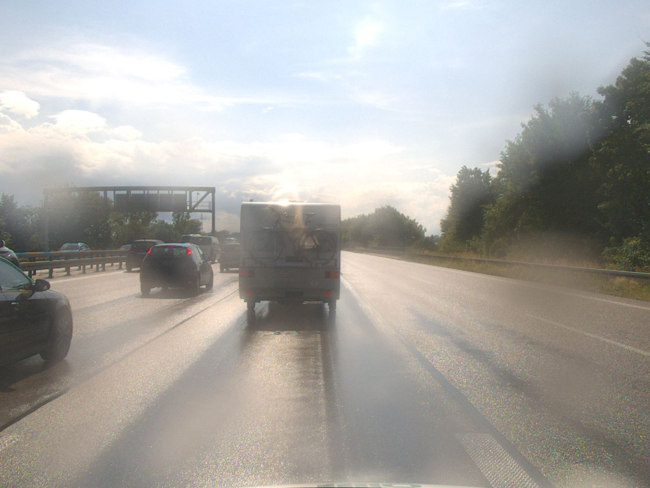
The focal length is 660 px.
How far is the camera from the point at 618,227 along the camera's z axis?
30.7 m

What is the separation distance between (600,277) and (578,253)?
10408mm

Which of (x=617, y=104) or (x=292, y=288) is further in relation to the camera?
(x=617, y=104)

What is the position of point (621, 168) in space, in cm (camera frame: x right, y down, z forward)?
(1231, -300, 2702)

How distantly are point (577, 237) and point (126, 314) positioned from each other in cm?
2786

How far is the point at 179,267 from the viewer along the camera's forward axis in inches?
742

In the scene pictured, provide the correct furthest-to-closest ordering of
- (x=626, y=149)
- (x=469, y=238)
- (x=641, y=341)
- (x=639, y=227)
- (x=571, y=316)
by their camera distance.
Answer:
(x=469, y=238), (x=639, y=227), (x=626, y=149), (x=571, y=316), (x=641, y=341)

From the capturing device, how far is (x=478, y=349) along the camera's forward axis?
9.88m

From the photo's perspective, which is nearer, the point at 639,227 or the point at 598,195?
the point at 639,227

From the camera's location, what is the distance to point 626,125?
27069 millimetres

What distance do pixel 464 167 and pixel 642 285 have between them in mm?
43492

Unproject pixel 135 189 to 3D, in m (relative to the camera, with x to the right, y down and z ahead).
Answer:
(-23.03, -6.31, 80.25)

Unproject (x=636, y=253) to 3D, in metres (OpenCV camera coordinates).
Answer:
(12.88, 0.36, 26.95)

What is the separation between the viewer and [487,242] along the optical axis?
49.9 metres

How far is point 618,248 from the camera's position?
1165 inches

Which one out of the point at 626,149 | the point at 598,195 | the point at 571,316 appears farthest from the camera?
the point at 598,195

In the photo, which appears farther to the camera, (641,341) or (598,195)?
(598,195)

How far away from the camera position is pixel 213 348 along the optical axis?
9.88m

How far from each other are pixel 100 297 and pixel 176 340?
902 centimetres

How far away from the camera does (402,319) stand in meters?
13.7

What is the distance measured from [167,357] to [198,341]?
49.8 inches

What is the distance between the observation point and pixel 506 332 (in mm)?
11806

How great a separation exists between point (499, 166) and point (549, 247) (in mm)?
7385
